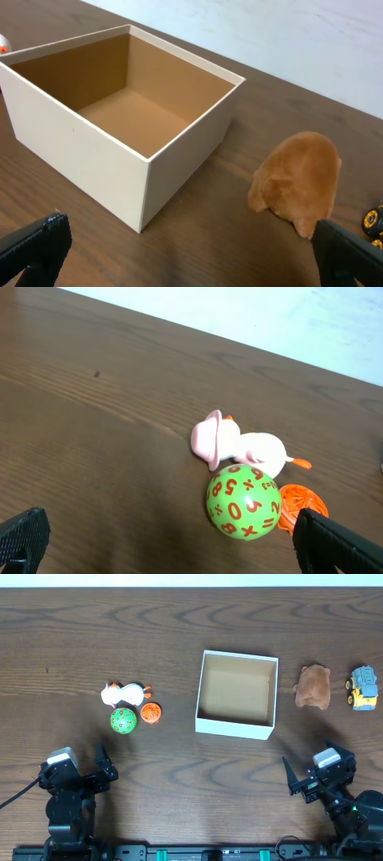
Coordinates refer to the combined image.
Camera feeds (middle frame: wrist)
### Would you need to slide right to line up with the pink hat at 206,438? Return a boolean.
true

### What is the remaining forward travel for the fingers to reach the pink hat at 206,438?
about 179 millimetres

